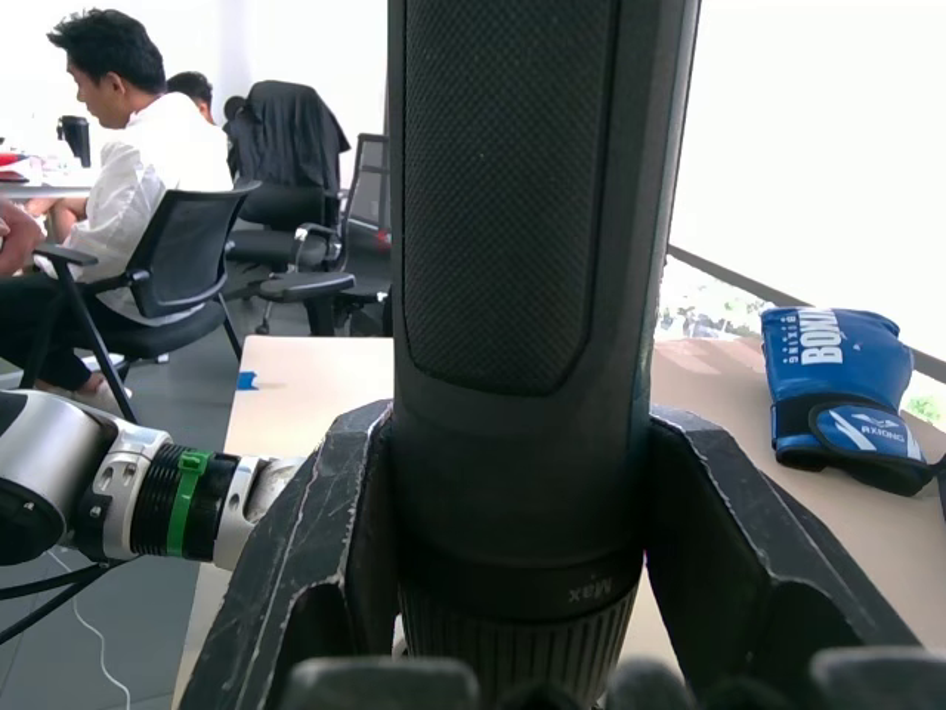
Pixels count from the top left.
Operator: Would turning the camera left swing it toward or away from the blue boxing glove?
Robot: away from
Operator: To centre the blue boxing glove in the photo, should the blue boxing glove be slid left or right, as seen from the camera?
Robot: left
